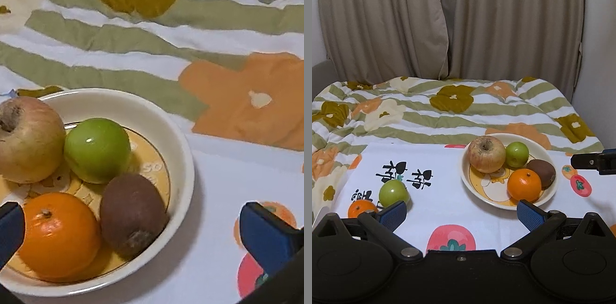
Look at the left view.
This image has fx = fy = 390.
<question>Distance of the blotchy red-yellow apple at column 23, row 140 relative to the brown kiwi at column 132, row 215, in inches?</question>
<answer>4.0</answer>
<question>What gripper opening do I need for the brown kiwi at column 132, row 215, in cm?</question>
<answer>5.1</answer>
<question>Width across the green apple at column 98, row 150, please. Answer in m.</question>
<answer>0.053</answer>
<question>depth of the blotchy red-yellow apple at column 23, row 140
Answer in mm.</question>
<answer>288</answer>
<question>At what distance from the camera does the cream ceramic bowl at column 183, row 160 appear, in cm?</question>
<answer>29.2</answer>
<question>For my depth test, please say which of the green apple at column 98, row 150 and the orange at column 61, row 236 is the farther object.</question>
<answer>green apple</answer>
